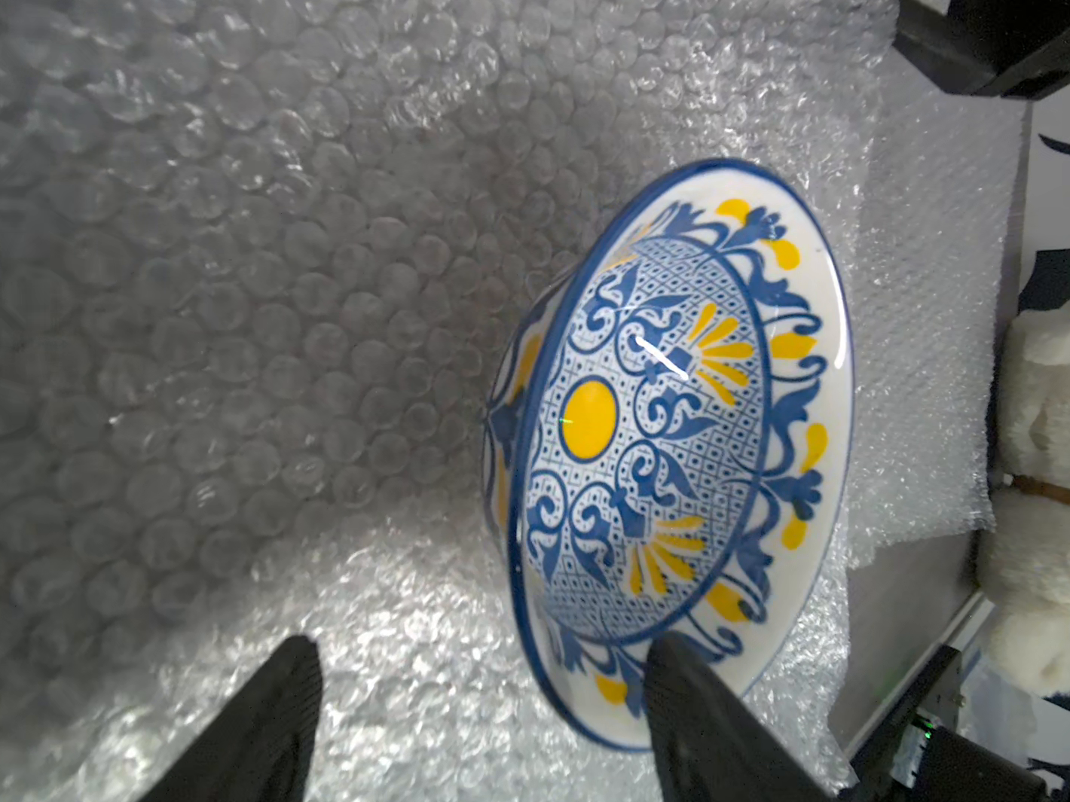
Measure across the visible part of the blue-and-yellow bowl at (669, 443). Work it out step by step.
Real span ~ 11.5 cm
Opposite edges: (621, 749), (707, 162)
Span in the image = sqrt((707 - 621)**2 + (749 - 162)**2) = 593 px
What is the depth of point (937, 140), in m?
0.296
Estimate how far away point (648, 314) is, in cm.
14.3
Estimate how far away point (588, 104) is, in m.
0.147
